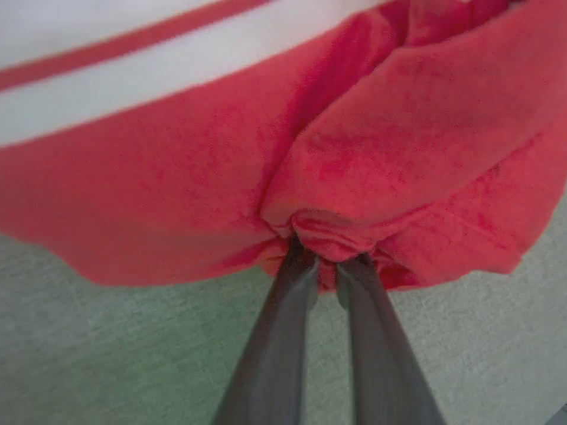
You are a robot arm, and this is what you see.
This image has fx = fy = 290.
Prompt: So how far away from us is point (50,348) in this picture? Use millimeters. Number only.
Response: 92

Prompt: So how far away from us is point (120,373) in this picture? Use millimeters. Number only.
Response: 94

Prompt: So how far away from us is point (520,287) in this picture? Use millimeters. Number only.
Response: 122

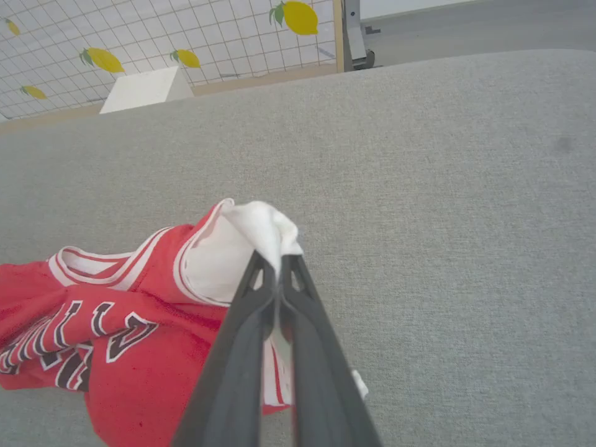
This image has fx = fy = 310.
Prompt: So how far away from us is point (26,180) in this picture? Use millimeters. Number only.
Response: 383

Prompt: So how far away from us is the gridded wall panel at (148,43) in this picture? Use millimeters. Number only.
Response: 807

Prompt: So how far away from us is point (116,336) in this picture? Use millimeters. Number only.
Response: 196

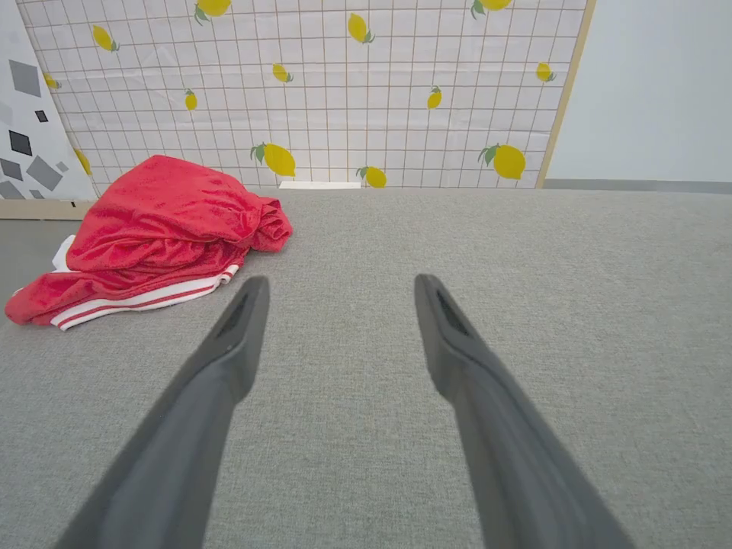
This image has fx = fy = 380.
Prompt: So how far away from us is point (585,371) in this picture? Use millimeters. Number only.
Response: 256

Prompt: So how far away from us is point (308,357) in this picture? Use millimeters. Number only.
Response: 257

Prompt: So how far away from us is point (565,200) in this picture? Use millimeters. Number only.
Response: 460

